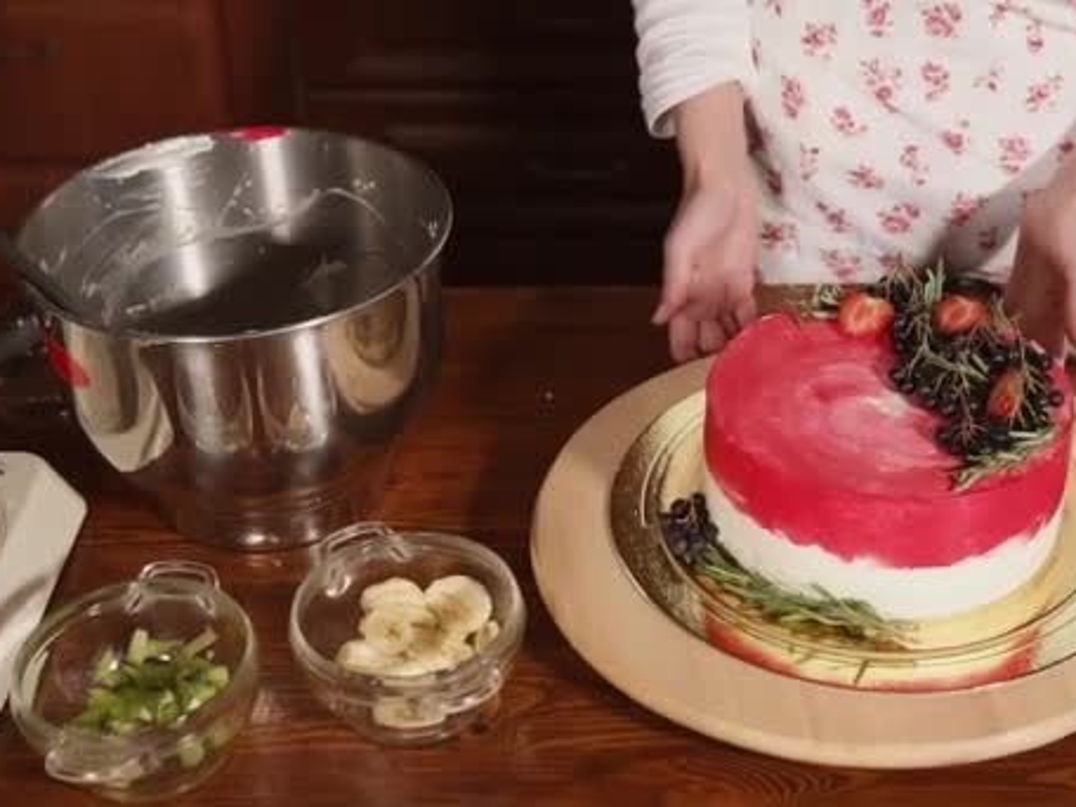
range the wooden cake stand located at (829, 709) to the stainless steel mixing bowl located at (246, 322) (metres): 0.4
front-most of the glass bowl with banana slices located at (407, 631), point (1074, 213): glass bowl with banana slices located at (407, 631)
the stainless steel mixing bowl located at (246, 322) distance to camera (metres): 1.4
depth to the wooden cake stand located at (829, 709) (metres): 1.3
camera-to-cake located at (881, 473) distance (metres): 1.3
range to point (562, 536) (metres): 1.4
point (970, 458) z distance from camera (metres): 1.3
